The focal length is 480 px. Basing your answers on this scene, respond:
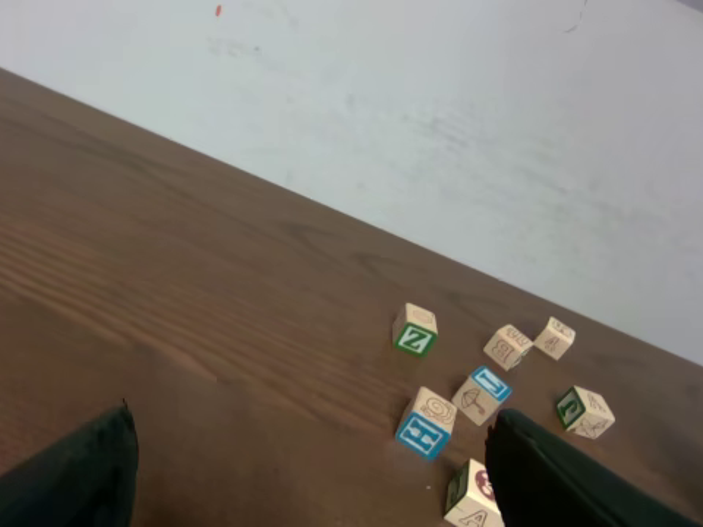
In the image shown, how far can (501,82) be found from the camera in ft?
1.774

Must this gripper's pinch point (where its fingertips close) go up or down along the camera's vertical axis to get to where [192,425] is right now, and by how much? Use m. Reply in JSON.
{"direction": "down", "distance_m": 0.063}

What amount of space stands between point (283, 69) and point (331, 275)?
0.252m

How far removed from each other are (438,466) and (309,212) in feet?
1.114

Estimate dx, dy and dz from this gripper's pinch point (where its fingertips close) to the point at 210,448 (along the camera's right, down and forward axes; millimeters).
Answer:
(-73, 73, 174)

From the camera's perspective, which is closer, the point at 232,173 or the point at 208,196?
the point at 208,196

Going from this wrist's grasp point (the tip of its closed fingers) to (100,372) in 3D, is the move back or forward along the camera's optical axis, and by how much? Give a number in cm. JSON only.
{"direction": "forward", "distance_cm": 18.2}

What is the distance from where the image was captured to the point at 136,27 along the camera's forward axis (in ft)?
1.746

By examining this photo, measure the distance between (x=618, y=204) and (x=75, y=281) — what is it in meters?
0.591

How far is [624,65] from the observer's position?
1.732ft

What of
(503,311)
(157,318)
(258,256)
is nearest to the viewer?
(157,318)

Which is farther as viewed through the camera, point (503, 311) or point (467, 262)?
point (467, 262)

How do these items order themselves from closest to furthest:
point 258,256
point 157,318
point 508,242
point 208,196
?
point 157,318 < point 258,256 < point 208,196 < point 508,242

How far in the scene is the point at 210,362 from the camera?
0.323 metres

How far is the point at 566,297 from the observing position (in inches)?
25.95

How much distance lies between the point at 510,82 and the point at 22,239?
50.3 cm

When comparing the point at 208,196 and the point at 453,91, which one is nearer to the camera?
the point at 208,196

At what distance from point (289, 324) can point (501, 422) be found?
311 mm

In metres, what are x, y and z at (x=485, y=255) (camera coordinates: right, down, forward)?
(0.173, -0.011, 0.637)

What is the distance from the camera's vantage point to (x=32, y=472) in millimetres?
63

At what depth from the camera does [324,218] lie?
585 millimetres

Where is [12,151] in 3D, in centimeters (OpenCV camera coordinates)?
(-32.4, -10.7, 42.6)

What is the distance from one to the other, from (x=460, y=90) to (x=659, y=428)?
413mm

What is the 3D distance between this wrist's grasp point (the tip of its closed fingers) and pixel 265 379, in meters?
0.246

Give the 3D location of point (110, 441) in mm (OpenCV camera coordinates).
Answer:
(-43, 31, 80)

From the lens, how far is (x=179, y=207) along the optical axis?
1.536 feet

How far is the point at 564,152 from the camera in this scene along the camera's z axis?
57.2 centimetres
